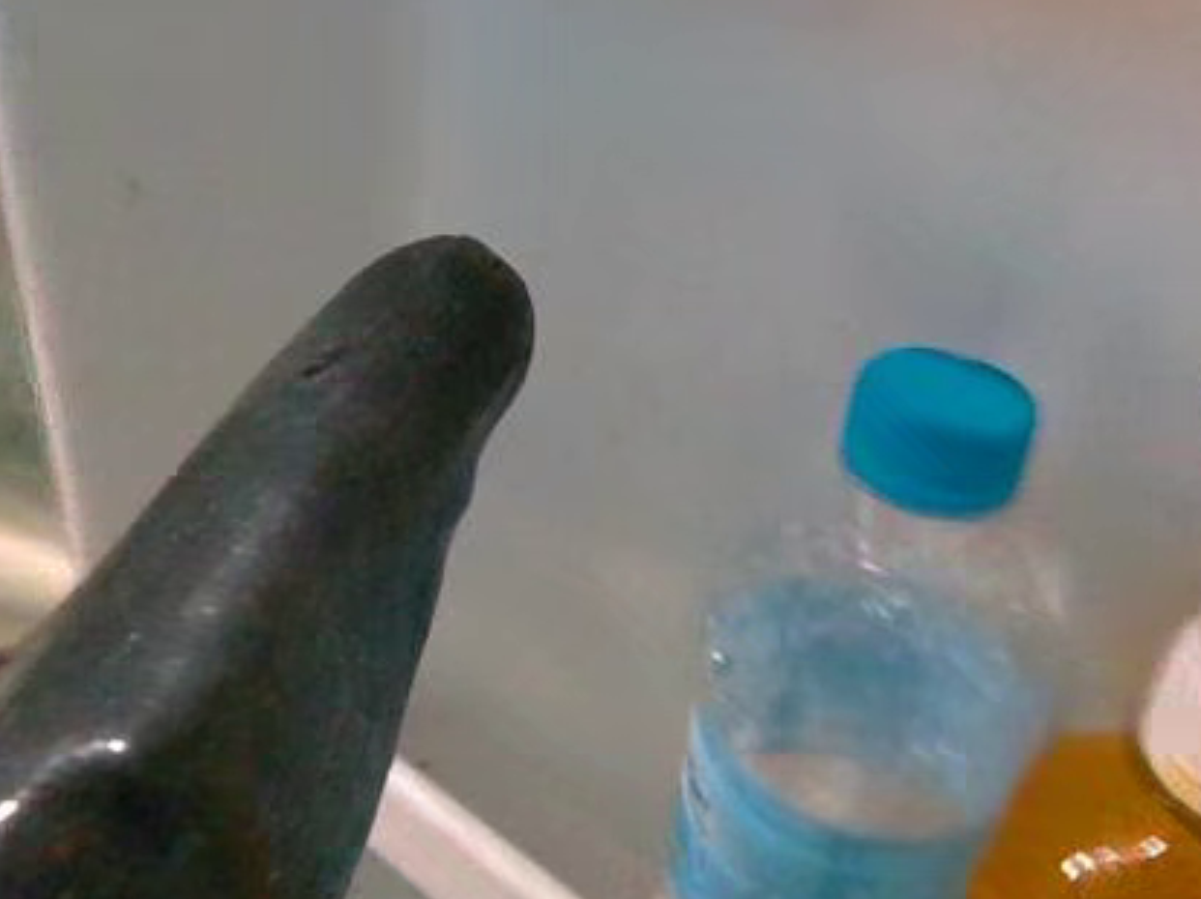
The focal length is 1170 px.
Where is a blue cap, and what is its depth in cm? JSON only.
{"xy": [938, 421], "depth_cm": 15.7}
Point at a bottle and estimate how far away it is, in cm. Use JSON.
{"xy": [874, 714], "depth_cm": 17.2}
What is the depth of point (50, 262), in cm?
21.6
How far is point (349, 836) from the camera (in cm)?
6.9
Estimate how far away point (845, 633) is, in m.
0.173
